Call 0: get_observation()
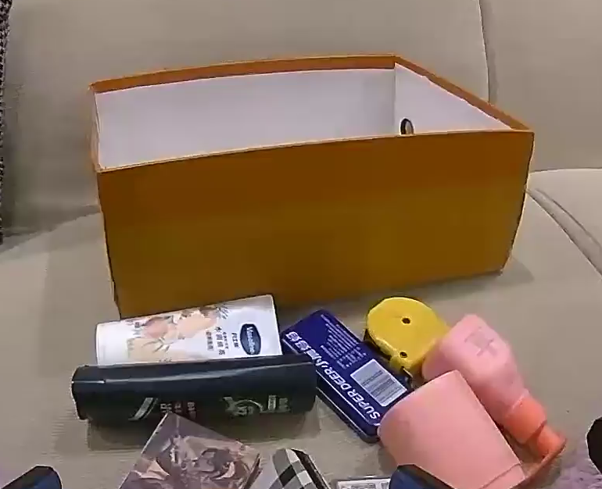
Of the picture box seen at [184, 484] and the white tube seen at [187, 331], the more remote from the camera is the white tube.
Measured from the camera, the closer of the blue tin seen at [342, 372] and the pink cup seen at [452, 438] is the pink cup.
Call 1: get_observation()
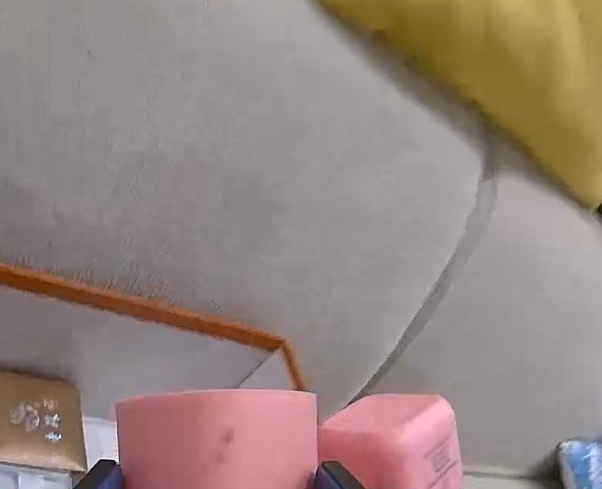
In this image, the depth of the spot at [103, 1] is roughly nine inches.
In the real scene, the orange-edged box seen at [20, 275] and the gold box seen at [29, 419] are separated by three inches, point to point.
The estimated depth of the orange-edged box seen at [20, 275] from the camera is nine inches.
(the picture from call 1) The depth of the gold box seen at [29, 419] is ten inches.
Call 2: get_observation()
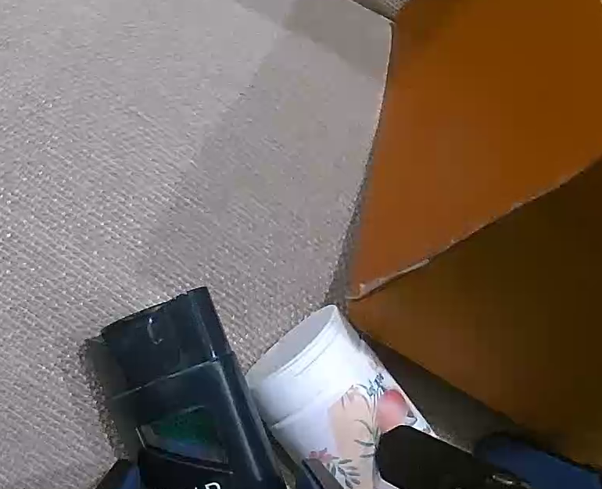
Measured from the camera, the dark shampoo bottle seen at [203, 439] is five inches away.
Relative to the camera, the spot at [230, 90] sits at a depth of eight inches.
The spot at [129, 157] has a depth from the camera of seven inches.
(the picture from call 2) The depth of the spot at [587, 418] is seven inches.
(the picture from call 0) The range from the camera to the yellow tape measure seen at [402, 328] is fourteen inches.
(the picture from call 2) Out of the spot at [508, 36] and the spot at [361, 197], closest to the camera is the spot at [508, 36].
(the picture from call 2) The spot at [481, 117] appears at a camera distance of seven inches.
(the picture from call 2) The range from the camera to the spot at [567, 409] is seven inches.
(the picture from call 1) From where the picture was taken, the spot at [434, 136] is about fourteen inches away.
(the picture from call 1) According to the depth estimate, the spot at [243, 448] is five inches from the camera.
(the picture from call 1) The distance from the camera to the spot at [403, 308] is sixteen inches.
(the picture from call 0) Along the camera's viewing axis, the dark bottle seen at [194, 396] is twelve inches out.
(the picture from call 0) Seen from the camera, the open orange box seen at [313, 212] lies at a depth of fourteen inches.
